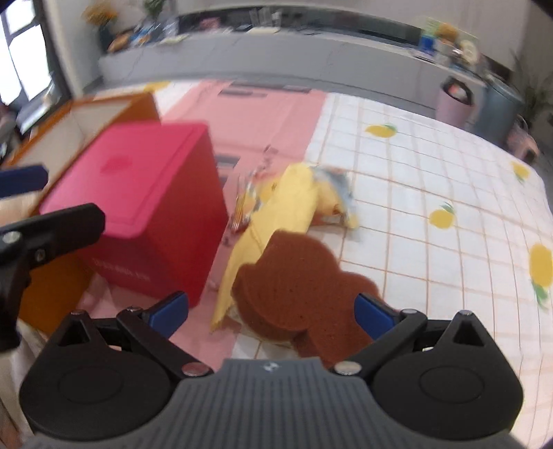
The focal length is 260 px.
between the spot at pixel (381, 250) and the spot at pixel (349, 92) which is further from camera the spot at pixel (349, 92)
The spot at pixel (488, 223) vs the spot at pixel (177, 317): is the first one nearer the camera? no
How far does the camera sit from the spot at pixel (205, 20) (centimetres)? about 142.7 centimetres
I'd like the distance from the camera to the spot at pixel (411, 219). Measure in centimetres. about 27.1 centimetres
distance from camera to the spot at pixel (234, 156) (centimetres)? about 33.8 centimetres
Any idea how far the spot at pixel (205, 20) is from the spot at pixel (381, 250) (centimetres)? about 210.7 centimetres
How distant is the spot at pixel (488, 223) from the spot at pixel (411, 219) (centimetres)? about 13.2 centimetres
